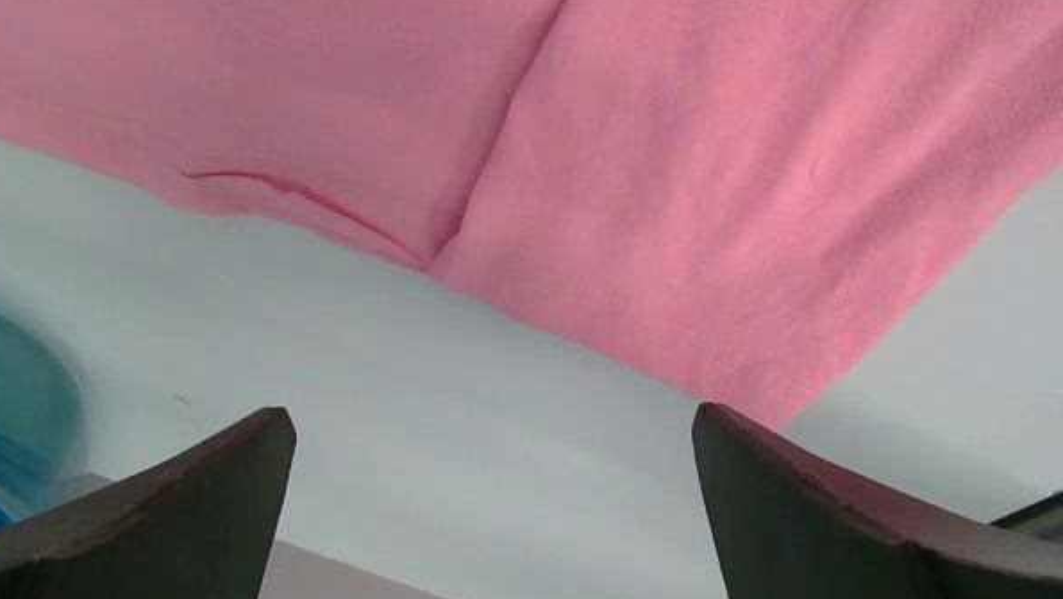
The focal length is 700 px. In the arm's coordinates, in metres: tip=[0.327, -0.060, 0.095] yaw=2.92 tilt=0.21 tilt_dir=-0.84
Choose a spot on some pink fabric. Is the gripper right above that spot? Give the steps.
Pink fabric: at (695, 134)
Spot straight below the gripper: (536, 217)
Error right in the image ≈ 0.041 m
Error up in the image ≈ 0.029 m
Image right, in the arm's axes = (cos(yaw), sin(yaw)) = (cos(2.92), sin(2.92)) = (-0.976, 0.220)
Image up, in the arm's axes = (-sin(yaw), cos(yaw)) = (-0.220, -0.976)
Move = error right × image right + error up × image up = 0.041 × (-0.976, 0.220) + 0.029 × (-0.220, -0.976) = (-0.046, -0.019) m
Target = tip + move = (0.327, -0.060) + (-0.046, -0.019) = (0.281, -0.079) m
Distance to move = √((-0.046)² + (-0.019)²) = 0.050 m
Lined up (within 0.02 m)? 0.050 ≥ 0.02, so no
